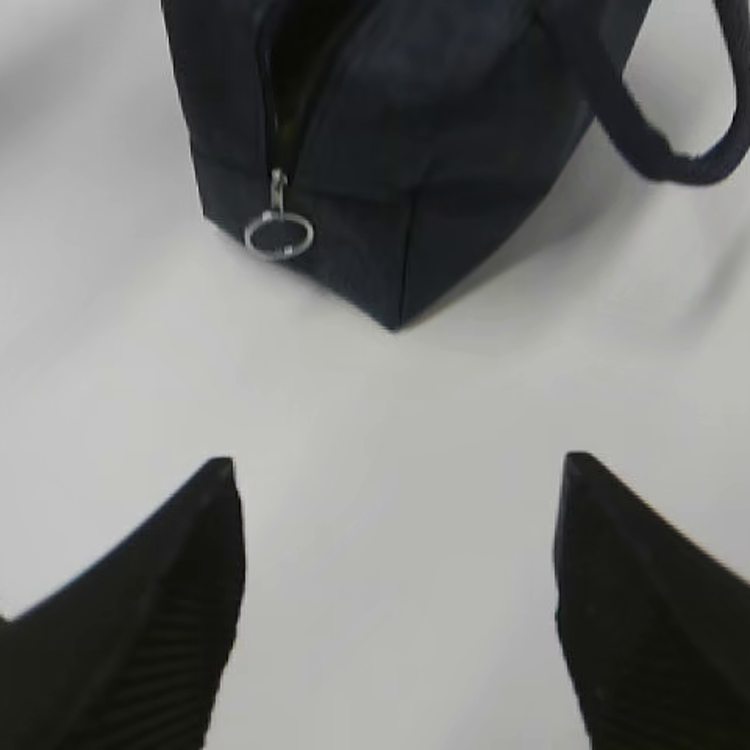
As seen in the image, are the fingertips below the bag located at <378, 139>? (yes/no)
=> yes
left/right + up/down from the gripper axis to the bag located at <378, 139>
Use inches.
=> left by 0.1 in, then up by 1.1 in
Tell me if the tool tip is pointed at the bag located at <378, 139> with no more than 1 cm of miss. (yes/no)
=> no
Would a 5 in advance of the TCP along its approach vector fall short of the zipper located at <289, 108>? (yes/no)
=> yes
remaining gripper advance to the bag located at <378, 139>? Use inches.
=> approx. 7.2 in
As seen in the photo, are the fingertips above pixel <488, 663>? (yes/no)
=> yes
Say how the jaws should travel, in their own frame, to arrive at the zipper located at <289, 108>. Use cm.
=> left by 3.5 cm, then up by 3.6 cm, then forward by 19.9 cm
